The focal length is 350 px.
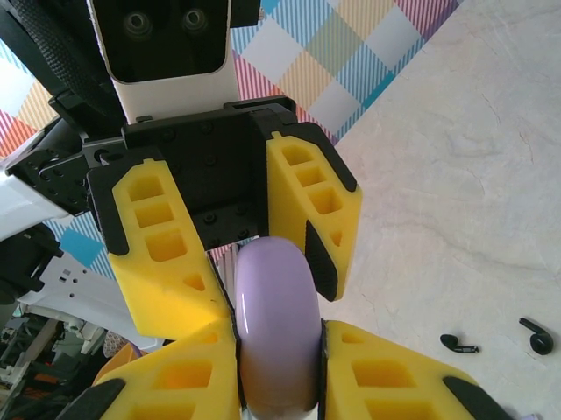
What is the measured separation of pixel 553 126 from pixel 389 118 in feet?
0.899

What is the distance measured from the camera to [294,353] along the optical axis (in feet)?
0.240

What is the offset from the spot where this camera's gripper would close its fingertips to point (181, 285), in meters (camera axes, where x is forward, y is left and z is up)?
(0.002, 0.028, 0.015)

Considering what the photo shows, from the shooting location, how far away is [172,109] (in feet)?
0.477

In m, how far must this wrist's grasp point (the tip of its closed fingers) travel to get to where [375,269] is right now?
0.390

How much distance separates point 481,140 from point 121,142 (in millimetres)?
437

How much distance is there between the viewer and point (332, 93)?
0.722 metres

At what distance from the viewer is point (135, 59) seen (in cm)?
11.5

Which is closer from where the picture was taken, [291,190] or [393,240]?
[291,190]

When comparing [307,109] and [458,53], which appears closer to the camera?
[458,53]

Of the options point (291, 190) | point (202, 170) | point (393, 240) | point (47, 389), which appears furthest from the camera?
point (47, 389)

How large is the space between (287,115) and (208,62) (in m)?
0.038

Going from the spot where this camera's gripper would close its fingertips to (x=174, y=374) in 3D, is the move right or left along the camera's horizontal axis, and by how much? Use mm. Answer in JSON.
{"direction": "left", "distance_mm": 22}

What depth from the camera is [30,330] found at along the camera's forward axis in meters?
3.793

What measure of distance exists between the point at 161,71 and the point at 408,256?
382 millimetres

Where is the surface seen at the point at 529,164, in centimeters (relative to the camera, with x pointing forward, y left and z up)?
(36.5, -27.0, 5.0)

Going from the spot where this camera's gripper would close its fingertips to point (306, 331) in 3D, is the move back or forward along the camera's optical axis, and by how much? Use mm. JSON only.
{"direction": "back", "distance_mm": 18}

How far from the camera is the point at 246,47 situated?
0.649 m

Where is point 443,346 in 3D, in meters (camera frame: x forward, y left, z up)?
(0.338, -0.166, -0.134)

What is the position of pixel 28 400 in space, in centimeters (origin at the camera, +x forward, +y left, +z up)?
(327.3, 237.3, -181.4)

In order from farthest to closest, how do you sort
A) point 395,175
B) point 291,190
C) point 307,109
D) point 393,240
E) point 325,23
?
1. point 307,109
2. point 325,23
3. point 395,175
4. point 393,240
5. point 291,190

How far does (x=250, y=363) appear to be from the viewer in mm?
74

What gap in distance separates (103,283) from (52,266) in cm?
8.0

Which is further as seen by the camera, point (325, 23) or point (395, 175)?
point (325, 23)

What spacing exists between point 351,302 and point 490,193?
0.214m

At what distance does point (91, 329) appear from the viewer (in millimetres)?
1330

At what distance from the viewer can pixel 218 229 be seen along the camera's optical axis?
0.542 feet
